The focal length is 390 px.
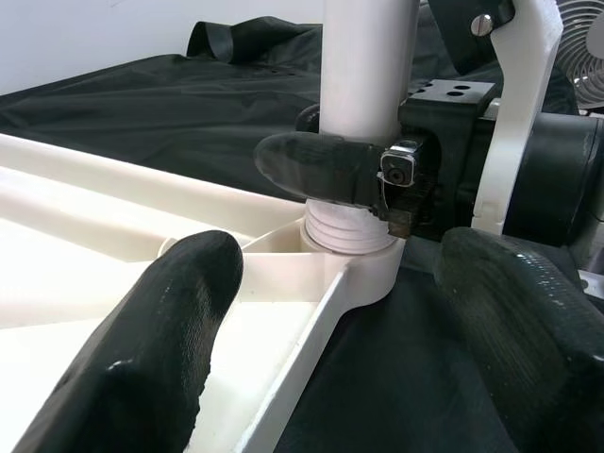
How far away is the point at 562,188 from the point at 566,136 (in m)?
0.016

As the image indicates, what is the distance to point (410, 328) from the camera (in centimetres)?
19.2

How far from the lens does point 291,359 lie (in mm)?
137

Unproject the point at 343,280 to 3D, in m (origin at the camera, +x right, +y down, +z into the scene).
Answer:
(0.017, 0.025, 0.169)

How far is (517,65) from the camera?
0.105 m

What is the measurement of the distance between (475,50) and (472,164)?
0.111ft

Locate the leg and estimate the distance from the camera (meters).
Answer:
[362, 65], 0.133 meters

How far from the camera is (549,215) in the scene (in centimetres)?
11.6

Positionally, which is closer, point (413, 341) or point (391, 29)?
point (391, 29)

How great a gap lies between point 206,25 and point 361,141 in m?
0.543

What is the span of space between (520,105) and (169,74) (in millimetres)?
512

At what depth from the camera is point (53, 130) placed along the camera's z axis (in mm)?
364

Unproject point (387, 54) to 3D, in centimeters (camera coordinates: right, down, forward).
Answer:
(2.8, -5.8, 13.1)

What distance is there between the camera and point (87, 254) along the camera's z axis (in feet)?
0.702

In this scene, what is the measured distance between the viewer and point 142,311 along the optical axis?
0.204 ft

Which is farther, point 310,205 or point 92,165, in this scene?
point 92,165

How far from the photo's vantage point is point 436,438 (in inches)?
5.88

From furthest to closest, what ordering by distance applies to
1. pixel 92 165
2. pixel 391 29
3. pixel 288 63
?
pixel 288 63 > pixel 92 165 > pixel 391 29
